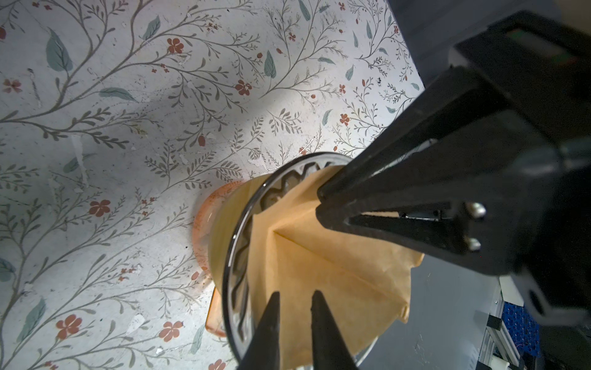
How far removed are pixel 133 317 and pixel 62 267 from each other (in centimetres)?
6.7

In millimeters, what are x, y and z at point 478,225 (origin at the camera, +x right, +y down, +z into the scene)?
(62, 13, 71)

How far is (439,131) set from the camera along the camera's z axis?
8.5cm

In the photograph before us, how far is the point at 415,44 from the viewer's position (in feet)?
1.59

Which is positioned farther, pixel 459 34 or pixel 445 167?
pixel 459 34

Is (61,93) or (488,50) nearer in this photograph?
(488,50)

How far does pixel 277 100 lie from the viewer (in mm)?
273

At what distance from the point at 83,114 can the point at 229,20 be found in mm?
177

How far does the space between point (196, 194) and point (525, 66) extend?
23.7 centimetres

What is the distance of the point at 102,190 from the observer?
0.18m

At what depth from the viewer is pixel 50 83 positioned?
168 millimetres

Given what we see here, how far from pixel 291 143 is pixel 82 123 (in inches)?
8.05

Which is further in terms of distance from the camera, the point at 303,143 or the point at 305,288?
the point at 303,143

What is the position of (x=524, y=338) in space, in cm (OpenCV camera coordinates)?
(88.7, 55.6, 80.3)

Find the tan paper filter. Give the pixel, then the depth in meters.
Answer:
(335, 272), 0.137 meters

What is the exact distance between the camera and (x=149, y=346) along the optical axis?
18.9cm

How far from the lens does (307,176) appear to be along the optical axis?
0.359ft

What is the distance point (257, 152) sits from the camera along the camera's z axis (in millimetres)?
254
